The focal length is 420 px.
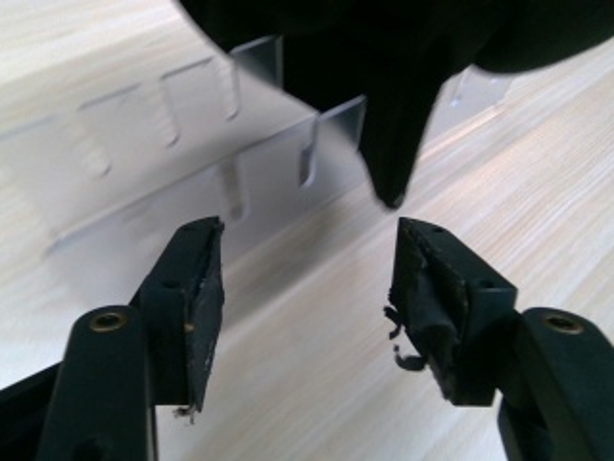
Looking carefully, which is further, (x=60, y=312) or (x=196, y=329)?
(x=60, y=312)

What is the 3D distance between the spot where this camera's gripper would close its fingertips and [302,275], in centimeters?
11.1

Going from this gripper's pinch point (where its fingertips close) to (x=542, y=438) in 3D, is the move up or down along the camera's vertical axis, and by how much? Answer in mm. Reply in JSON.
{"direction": "down", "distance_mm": 25}

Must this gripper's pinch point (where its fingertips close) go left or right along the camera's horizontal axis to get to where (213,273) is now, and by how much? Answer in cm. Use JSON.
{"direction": "left", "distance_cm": 2.1}

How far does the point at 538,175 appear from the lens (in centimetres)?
28.0

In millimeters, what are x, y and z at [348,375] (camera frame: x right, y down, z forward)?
(19, 67, 195)

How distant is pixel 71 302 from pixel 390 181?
0.548ft

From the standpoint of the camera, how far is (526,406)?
7.1 cm

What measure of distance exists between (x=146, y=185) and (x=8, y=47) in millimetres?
210

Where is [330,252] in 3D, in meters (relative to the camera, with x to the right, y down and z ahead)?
(0.013, 0.012, 0.234)

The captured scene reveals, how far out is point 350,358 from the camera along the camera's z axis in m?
0.20

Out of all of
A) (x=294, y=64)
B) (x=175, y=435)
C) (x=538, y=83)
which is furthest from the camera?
(x=538, y=83)

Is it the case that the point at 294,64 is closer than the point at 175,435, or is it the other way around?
the point at 175,435

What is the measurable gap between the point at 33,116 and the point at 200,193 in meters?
0.20

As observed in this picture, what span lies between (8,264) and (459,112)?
11.63 inches

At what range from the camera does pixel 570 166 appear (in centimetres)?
28.6

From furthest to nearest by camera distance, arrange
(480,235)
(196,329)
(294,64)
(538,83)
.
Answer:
1. (538,83)
2. (480,235)
3. (294,64)
4. (196,329)

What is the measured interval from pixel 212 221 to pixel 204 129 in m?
0.14

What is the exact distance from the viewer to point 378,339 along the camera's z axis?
207 millimetres

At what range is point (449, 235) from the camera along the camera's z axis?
0.10 metres

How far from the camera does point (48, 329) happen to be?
19.3 centimetres

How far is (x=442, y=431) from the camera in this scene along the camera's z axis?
18.4 cm

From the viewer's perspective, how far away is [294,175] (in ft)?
0.67

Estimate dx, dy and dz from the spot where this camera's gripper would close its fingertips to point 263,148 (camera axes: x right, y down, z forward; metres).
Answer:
(-0.019, -0.041, 0.059)

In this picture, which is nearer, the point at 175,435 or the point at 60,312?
the point at 175,435

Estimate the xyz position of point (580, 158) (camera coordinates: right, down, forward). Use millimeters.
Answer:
(182, -48, 292)

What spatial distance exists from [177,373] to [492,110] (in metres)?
0.31
